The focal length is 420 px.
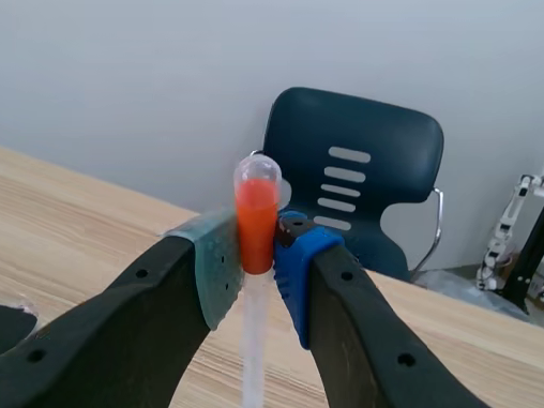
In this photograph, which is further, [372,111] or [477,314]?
[372,111]

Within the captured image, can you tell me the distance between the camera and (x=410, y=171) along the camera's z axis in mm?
1030

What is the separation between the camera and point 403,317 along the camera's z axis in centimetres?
44.0

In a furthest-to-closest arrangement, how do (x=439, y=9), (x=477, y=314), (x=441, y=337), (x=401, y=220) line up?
(x=401, y=220) > (x=439, y=9) > (x=477, y=314) > (x=441, y=337)

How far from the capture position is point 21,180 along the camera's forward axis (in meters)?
0.58

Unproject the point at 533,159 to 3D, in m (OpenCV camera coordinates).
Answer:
(0.958, -0.166, 1.472)

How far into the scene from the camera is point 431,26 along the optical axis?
1149mm

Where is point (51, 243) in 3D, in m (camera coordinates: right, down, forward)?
(-0.239, 0.043, 0.467)

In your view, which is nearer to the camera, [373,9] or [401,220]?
[373,9]

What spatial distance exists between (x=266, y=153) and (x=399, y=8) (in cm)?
52.9

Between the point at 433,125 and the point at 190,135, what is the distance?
2.037ft

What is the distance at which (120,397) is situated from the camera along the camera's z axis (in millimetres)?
73

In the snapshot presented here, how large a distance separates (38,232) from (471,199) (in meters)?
1.46

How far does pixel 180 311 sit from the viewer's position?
92 millimetres

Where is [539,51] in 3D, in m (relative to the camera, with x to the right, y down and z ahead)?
(0.834, -0.476, 1.261)

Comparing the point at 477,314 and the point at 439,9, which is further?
the point at 439,9

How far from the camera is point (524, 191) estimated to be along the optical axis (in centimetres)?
148.2

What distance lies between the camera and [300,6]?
1.04 meters

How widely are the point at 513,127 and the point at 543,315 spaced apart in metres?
0.83

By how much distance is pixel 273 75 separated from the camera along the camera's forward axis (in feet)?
3.62

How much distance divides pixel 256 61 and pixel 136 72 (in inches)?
11.45

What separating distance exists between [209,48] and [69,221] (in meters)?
0.66

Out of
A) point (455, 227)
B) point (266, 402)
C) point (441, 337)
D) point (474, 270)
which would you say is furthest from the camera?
point (474, 270)
